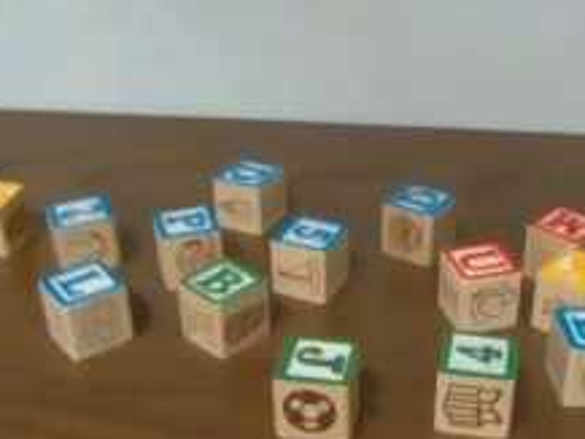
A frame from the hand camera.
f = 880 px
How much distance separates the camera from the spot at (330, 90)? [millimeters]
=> 620 mm
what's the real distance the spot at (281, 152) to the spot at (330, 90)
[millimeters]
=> 64 mm
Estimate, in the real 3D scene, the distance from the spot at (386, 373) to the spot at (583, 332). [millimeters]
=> 87 mm
